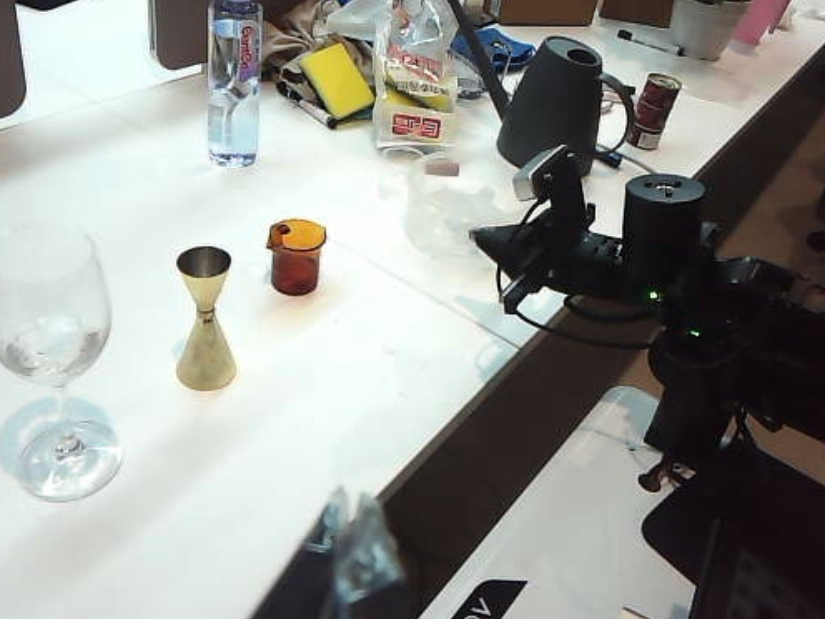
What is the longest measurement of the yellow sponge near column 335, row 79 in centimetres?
10.5 cm
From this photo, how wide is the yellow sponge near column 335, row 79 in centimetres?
6.9 cm
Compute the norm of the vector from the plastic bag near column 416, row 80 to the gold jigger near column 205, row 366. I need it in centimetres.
56.9 cm
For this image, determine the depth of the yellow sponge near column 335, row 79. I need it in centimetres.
112.1 cm
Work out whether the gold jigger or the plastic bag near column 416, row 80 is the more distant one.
the plastic bag
